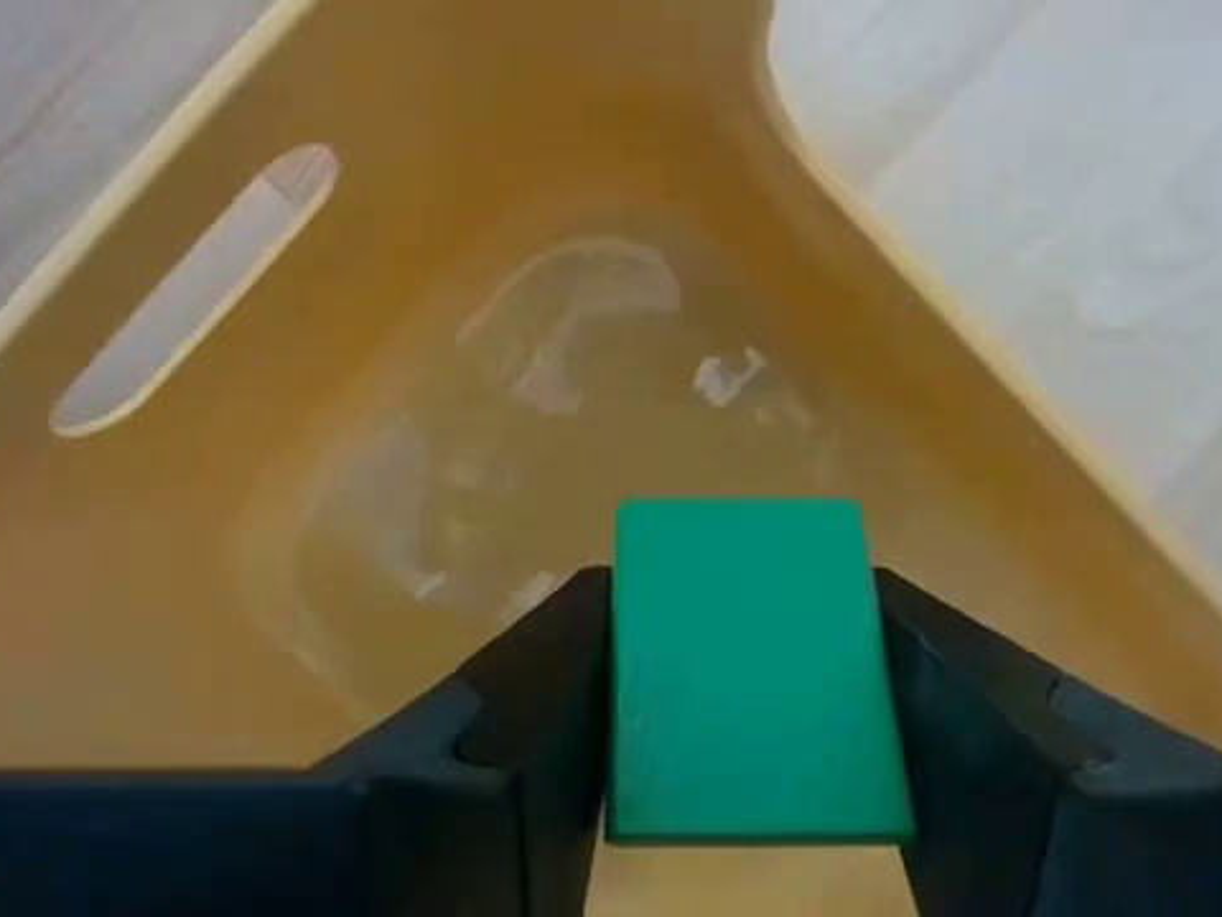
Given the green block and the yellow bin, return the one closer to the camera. The green block.
